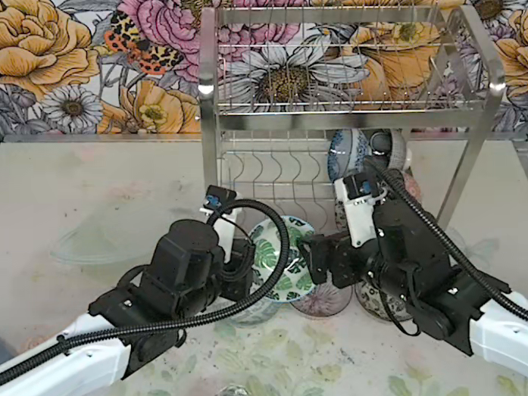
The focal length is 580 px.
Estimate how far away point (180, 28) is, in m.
1.060
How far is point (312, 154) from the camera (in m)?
1.151
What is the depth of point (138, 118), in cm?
122.9
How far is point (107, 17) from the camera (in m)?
1.041
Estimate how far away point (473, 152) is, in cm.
83.5
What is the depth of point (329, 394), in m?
0.887
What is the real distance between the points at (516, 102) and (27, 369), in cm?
110.7
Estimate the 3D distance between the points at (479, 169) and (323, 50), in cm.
39.8
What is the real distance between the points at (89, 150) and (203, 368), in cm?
54.8
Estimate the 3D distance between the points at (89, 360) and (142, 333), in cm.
6.2
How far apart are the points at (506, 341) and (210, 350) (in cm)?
49.7
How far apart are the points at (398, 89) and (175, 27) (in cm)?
46.7
